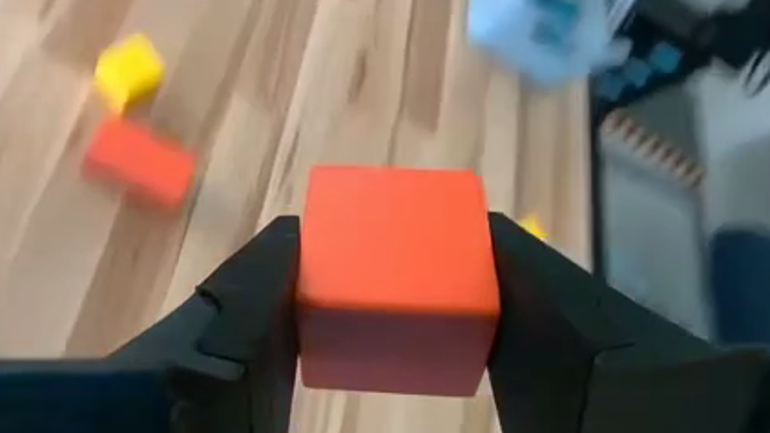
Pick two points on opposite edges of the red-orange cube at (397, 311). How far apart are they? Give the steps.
True span ≈ 3.8 cm
Edges: (395, 392), (403, 169)
Span in the image = √((403 - 395)² + (392 - 169)²) = 223 px
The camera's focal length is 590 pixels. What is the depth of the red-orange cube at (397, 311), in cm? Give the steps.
Depth = focal length × true span / span in the image = 590 × 3.8 / 223 = 10.1 cm
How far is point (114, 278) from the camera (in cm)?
34.8
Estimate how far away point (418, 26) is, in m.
0.553
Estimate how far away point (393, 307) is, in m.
0.089
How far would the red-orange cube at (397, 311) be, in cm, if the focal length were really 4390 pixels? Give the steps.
Depth = focal length × true span / span in the image = 4390 × 3.8 / 223 = 74.8 cm
